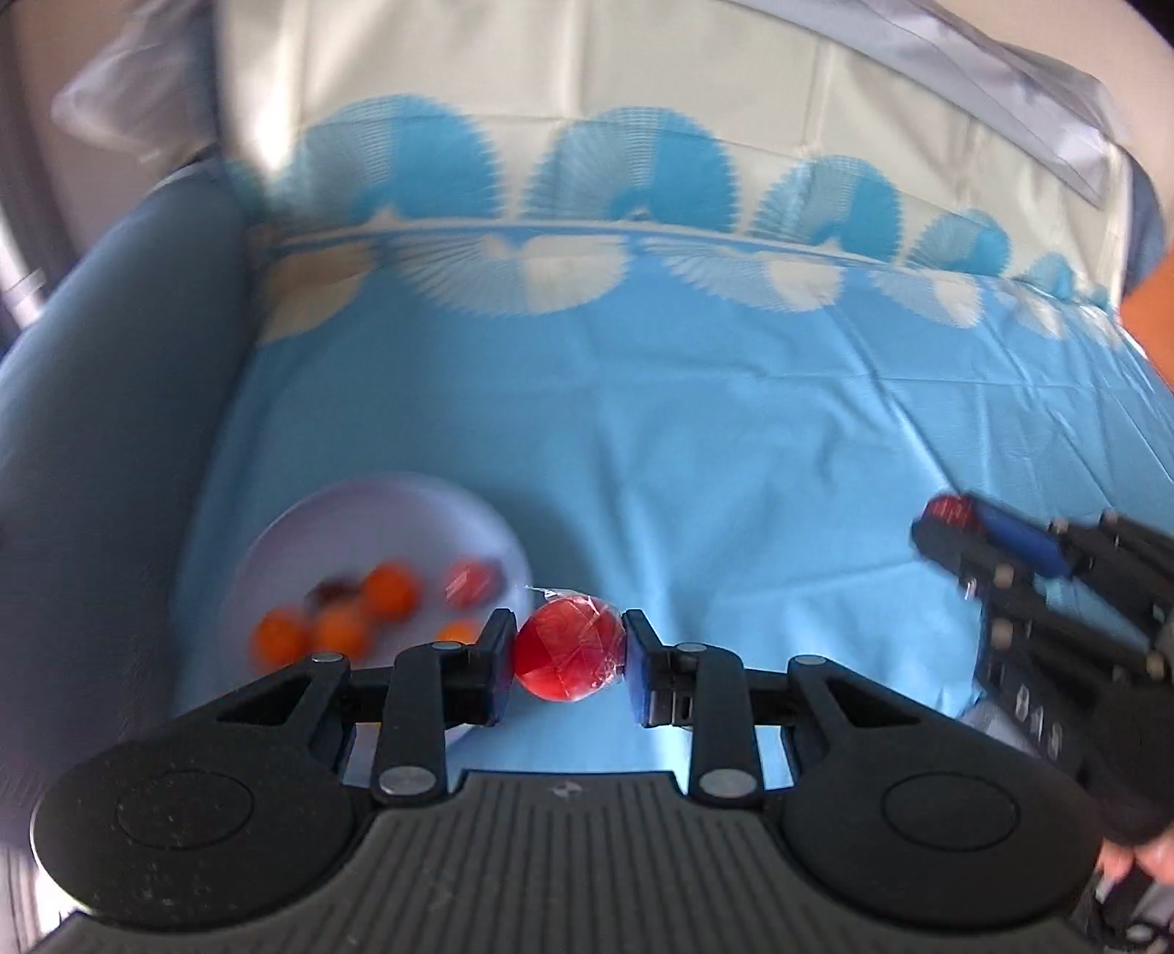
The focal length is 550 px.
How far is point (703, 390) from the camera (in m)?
0.488
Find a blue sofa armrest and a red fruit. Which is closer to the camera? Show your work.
Blue sofa armrest: pixel (116, 392), depth: about 28.5 cm
Red fruit: pixel (569, 650), depth: about 13.4 cm
Comparison: 13.4 < 28.5
Closer to the camera: red fruit
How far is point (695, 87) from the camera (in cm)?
50.8
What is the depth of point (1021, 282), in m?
0.723
